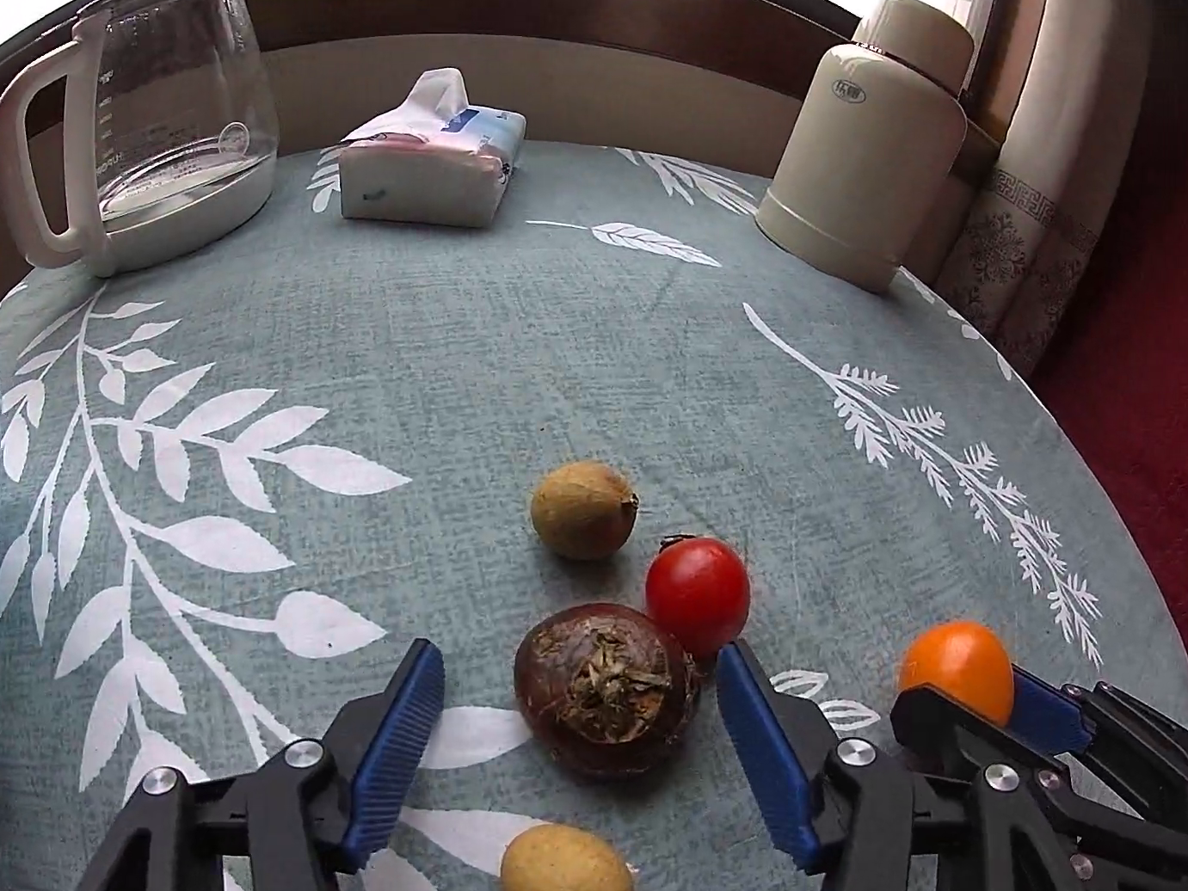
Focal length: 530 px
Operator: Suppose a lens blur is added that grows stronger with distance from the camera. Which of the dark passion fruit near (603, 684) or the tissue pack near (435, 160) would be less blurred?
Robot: The dark passion fruit.
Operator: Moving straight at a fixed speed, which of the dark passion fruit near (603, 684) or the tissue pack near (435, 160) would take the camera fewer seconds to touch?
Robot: The dark passion fruit.
